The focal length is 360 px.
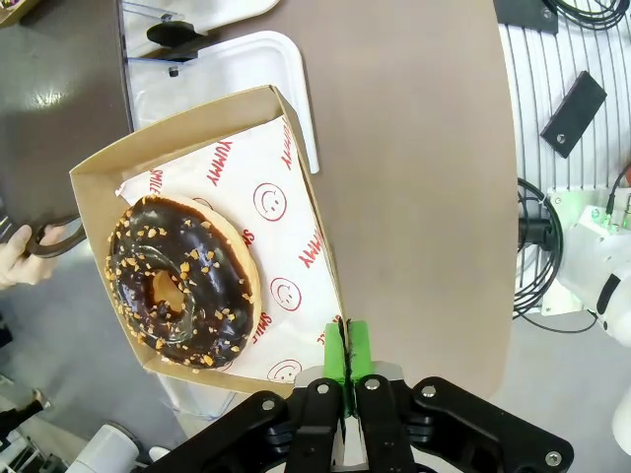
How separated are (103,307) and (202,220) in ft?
6.901

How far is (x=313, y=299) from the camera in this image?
0.161 m

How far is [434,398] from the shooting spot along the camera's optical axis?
9.3 centimetres

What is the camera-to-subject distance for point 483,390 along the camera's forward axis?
1.653 ft

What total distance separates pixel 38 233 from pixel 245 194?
12.04 inches

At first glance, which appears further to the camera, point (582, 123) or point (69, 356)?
point (69, 356)

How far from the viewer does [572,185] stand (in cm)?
49.2

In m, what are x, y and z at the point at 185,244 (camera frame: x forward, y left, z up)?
(0.146, 0.054, -0.001)

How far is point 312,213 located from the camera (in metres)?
0.150

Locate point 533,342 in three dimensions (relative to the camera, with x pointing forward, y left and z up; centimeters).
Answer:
(90.1, -66.1, -30.3)

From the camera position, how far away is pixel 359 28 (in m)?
0.366

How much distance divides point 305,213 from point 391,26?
331 millimetres

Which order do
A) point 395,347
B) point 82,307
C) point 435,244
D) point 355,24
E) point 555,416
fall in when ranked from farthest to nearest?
point 82,307
point 555,416
point 395,347
point 435,244
point 355,24

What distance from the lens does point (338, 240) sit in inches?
18.27

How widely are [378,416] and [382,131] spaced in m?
0.370

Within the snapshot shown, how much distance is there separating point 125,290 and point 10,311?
3357 millimetres

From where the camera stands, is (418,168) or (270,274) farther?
(418,168)

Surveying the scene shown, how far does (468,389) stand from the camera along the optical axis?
1.667 feet

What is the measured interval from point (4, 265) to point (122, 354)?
199.0cm

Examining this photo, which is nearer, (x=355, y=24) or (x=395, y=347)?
(x=355, y=24)

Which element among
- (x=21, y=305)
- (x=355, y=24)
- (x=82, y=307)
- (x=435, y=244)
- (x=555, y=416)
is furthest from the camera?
(x=21, y=305)

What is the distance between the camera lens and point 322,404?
0.095 meters

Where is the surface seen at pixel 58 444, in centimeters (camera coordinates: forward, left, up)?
(313.4, 322.4, -257.3)
